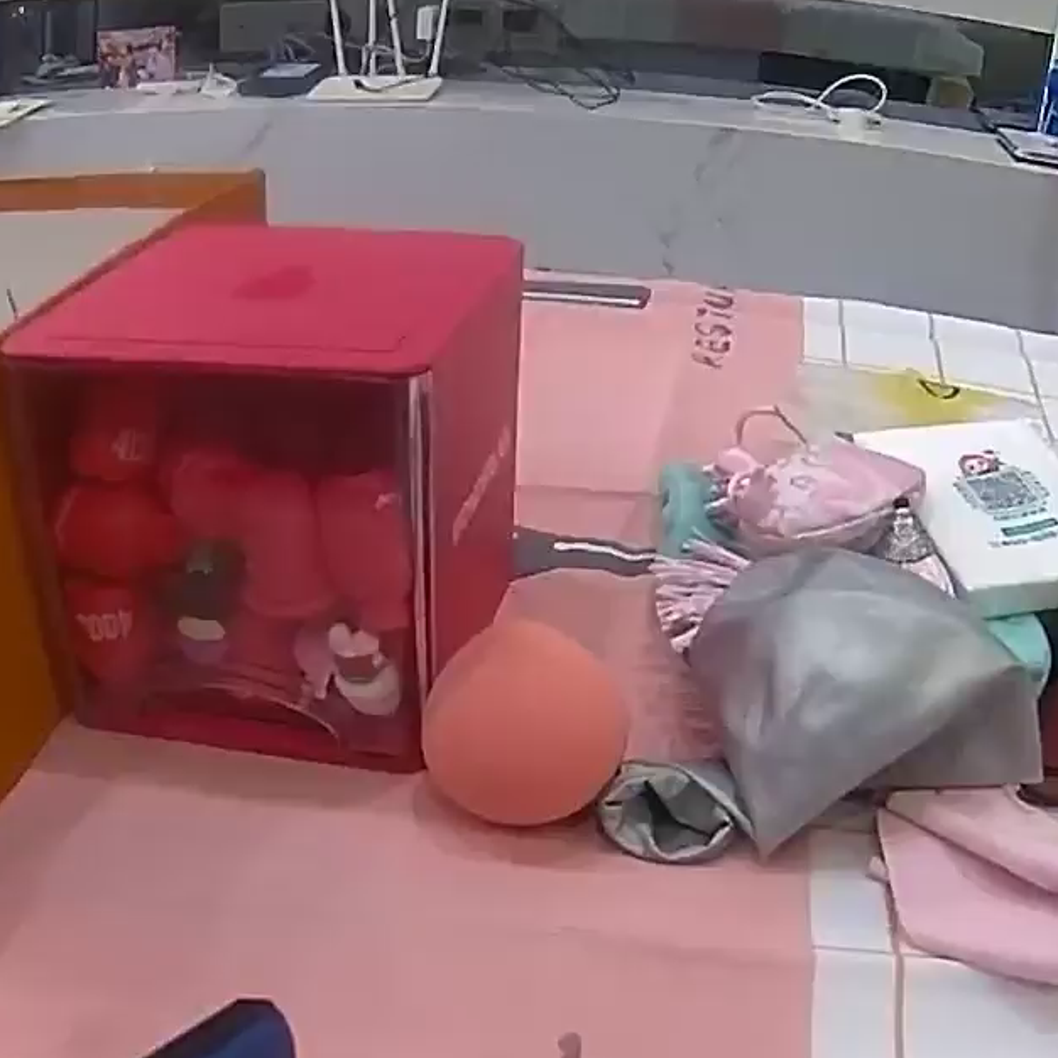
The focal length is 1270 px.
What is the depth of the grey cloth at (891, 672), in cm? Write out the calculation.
Actual size ~ 7.2 cm
Opposite edges: (716, 719), (998, 644)
Size in pixels = sqrt((998 - 716)**2 + (719 - 644)**2) = 292 px
Depth = focal length * actual size / size in pixels = 1270 * 7.2 / 292 = 31.3 cm
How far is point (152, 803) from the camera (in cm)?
31.5
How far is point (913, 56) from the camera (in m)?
1.766
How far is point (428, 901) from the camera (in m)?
0.296
